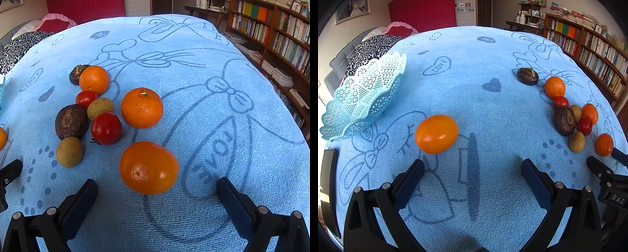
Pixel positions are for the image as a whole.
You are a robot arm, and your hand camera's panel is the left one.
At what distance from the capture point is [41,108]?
0.170 meters

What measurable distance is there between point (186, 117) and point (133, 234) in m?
0.116

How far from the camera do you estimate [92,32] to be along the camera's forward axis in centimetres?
37.9

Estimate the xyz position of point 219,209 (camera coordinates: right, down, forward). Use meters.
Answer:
(0.049, 0.061, 0.087)

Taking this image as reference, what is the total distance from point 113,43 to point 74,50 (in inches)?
4.38

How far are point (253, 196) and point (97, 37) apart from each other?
1.545ft

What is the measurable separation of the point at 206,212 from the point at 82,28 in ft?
2.030

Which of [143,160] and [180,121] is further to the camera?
[180,121]

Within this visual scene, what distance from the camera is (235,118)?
14.2 cm

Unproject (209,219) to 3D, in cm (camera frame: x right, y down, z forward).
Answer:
(3.9, 6.6, 8.3)

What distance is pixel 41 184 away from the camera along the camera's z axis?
0.324 feet

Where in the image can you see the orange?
[149,167]

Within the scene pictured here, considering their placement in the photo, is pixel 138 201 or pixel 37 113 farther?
pixel 37 113

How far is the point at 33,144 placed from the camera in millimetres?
130

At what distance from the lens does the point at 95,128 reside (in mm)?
116

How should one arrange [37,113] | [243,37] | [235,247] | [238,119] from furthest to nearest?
1. [243,37]
2. [37,113]
3. [238,119]
4. [235,247]

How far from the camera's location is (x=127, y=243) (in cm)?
7.4

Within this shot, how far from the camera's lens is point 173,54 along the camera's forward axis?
23.7 cm
